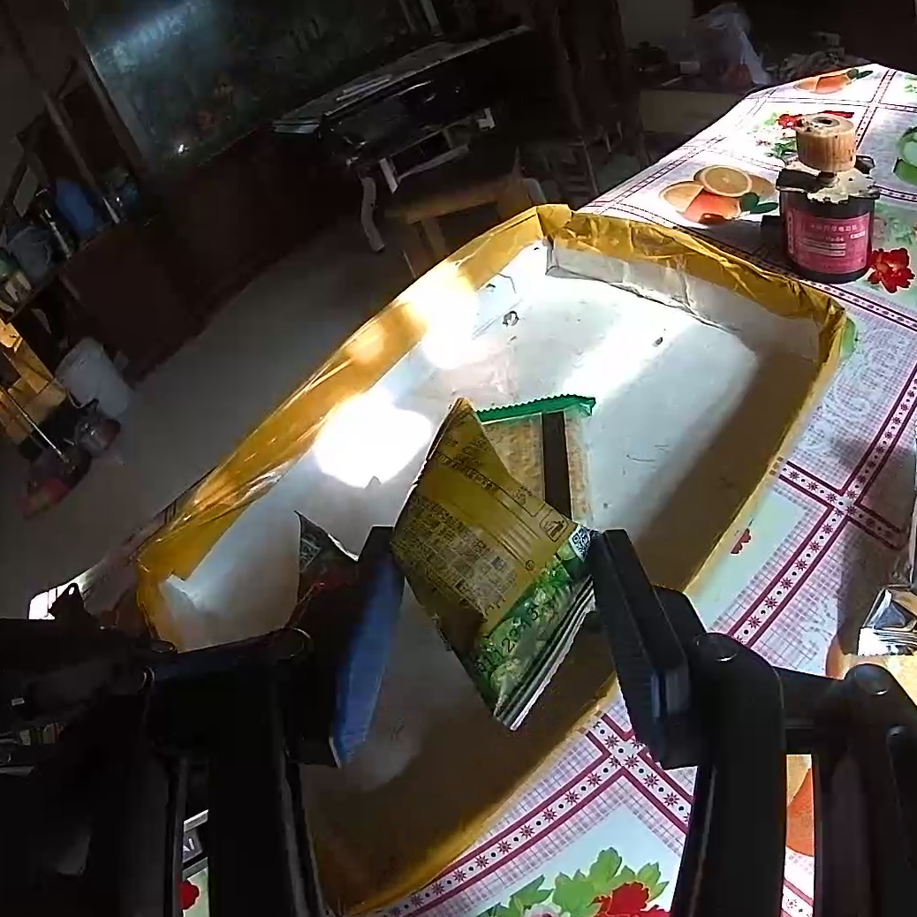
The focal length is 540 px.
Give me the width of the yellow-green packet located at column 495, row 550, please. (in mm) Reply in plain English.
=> Edge to edge, the yellow-green packet located at column 495, row 550 spans 34 millimeters.
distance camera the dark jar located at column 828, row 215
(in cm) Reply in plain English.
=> The distance from the camera to the dark jar located at column 828, row 215 is 23 centimeters.
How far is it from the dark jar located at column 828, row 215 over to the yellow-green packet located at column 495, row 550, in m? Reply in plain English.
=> Going straight from the dark jar located at column 828, row 215 to the yellow-green packet located at column 495, row 550 covers 0.25 meters.
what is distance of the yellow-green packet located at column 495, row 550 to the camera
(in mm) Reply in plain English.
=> Seen from the camera, the yellow-green packet located at column 495, row 550 lies at a depth of 107 millimeters.
